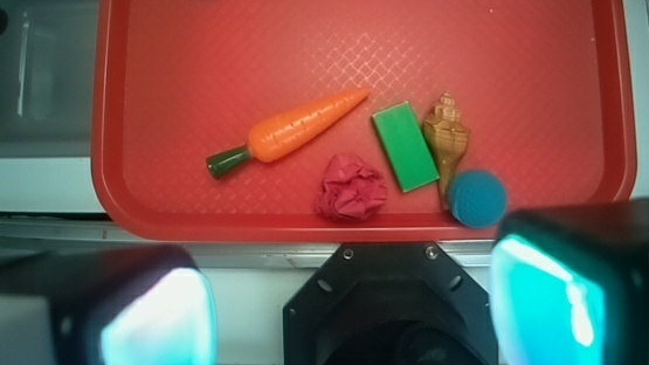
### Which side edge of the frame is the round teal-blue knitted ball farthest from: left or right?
Left

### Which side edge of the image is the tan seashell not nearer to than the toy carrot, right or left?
Left

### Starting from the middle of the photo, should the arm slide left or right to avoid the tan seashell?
Left

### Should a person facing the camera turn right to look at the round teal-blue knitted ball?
No

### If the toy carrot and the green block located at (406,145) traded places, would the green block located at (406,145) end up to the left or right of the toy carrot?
Left

